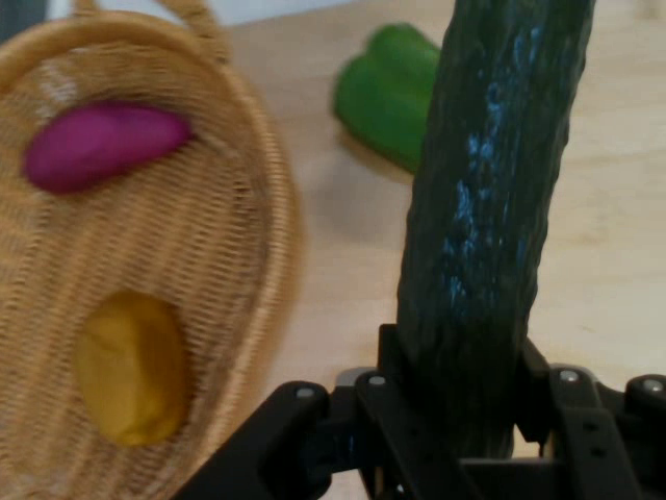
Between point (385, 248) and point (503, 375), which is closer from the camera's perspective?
point (503, 375)

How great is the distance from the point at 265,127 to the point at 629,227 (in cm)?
20.4

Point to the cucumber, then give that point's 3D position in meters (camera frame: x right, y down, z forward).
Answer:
(489, 219), at (0.035, -0.007, 0.141)

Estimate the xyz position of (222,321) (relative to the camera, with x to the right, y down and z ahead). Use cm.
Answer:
(-7.1, 4.6, 40.0)

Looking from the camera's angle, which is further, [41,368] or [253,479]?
[41,368]

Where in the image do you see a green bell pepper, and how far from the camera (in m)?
(390, 88), 0.323 m

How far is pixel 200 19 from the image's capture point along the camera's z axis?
0.35 meters

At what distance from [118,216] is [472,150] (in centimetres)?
33.8

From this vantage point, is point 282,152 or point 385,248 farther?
point 385,248

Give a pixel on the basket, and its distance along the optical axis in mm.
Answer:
(251,208), 405 mm

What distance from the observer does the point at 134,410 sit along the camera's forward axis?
1.187 feet

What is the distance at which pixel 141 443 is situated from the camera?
14.64 inches

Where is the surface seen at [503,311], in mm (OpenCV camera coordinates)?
(39, 15, 147)

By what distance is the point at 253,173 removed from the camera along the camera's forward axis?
1.311 ft

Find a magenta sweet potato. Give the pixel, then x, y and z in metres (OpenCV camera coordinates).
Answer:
[102,144], at (-0.141, -0.064, 0.386)

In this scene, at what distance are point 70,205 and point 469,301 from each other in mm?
364

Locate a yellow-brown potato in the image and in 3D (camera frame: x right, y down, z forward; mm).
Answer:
(130, 365), at (-118, 68, 369)

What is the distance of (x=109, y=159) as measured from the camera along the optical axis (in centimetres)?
39.2

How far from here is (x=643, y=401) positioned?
0.434 ft

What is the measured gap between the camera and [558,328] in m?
0.35

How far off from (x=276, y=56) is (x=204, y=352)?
20.0 centimetres

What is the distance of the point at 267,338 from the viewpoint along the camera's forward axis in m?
0.33
